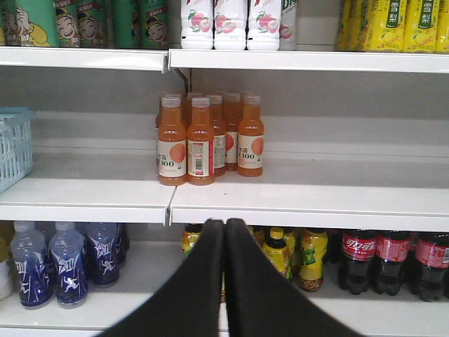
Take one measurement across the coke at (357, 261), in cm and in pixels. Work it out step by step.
Physical size ~ 6.5 cm
Edges: (342, 259), (369, 263)
Apparent size = sqrt((369 - 342)**2 + (263 - 259)**2) = 27 px
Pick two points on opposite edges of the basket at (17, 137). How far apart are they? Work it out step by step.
Physical size ~ 18.0 cm
Edges: (17, 107), (17, 181)
Apparent size = 181 - 107 = 74 px
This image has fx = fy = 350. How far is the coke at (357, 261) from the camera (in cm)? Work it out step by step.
Distance = focal length * physical size / apparent size = 350 * 6.5 / 27 = 84.3 cm
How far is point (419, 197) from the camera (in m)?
0.758
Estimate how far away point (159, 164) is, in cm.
79.3
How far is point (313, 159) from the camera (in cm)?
100.5
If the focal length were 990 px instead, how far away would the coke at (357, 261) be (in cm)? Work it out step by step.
Distance = focal length * physical size / apparent size = 990 * 6.5 / 27 = 238.3 cm
